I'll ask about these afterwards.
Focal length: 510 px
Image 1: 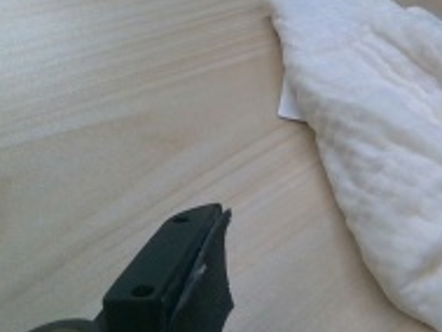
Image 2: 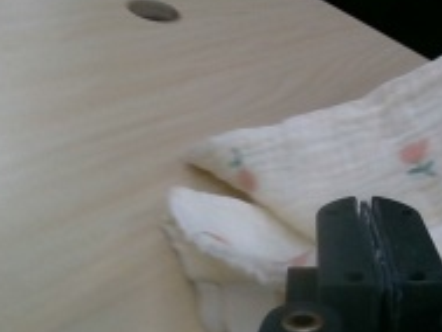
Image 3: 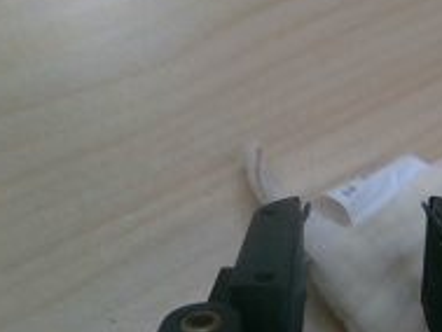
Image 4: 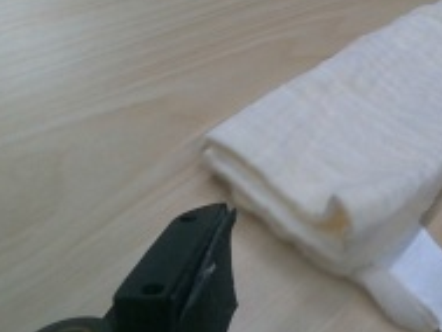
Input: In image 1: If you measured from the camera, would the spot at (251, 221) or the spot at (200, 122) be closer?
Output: the spot at (251, 221)
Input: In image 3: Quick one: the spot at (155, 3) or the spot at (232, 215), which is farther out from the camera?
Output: the spot at (155, 3)
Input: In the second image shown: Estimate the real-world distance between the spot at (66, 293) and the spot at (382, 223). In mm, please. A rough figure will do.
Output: 190 mm
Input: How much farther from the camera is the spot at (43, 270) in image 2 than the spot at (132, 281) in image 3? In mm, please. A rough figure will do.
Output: 145 mm
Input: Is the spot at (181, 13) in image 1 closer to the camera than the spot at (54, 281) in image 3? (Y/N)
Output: N
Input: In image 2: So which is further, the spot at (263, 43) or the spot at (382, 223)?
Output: the spot at (263, 43)
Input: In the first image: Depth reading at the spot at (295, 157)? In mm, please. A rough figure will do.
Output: 185 mm
